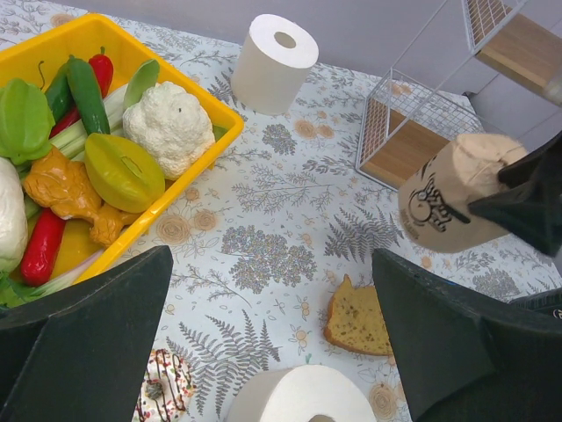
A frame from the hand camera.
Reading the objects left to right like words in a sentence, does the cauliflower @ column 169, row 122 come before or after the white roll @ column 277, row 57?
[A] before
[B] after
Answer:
[A]
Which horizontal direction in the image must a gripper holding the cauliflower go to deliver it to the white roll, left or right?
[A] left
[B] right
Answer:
[B]
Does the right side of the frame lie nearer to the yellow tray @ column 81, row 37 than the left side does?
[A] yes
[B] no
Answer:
[B]
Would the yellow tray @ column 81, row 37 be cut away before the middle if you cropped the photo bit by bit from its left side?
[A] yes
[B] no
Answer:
[A]
